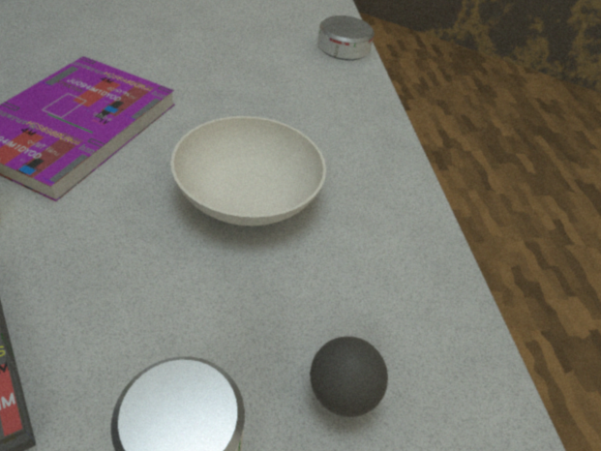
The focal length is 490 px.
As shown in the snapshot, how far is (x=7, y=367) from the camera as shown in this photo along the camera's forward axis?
33.7 centimetres

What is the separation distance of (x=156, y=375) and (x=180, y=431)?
0.106 ft

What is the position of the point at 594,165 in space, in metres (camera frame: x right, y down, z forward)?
(1.308, -0.265, 2.231)

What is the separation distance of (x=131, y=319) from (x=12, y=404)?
0.356 feet

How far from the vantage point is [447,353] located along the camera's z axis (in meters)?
0.427

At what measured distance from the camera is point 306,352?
410 millimetres

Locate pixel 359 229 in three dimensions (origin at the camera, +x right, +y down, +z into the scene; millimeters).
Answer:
(61, 5, 515)

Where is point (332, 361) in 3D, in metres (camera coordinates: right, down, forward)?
(0.022, 0.097, 0.349)

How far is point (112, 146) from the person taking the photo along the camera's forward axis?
21.29 inches

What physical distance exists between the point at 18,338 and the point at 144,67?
0.426 m

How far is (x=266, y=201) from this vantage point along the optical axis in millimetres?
520

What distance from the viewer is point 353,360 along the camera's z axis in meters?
0.346

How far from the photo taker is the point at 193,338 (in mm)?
405

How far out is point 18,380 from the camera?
0.355 meters

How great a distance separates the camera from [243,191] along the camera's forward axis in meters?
0.527
